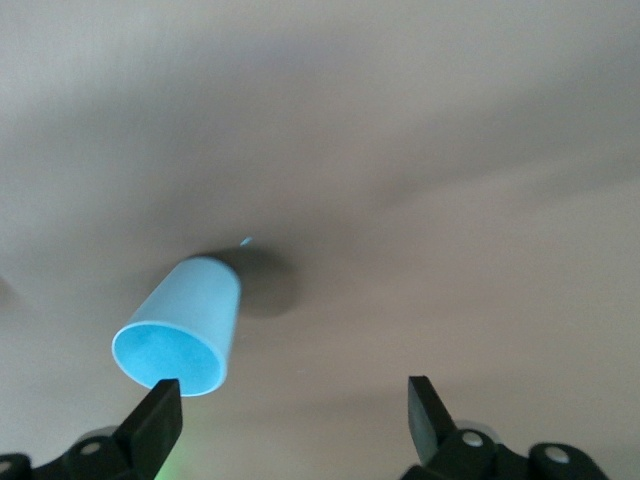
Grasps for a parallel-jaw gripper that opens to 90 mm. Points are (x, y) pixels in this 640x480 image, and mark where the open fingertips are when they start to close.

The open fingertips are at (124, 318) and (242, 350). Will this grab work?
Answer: Yes

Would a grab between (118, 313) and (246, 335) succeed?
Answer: Yes

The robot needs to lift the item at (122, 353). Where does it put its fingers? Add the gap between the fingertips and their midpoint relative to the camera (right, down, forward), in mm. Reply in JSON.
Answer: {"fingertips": [[118, 307], [241, 355]], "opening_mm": 90, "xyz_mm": [-98, 63, 269]}

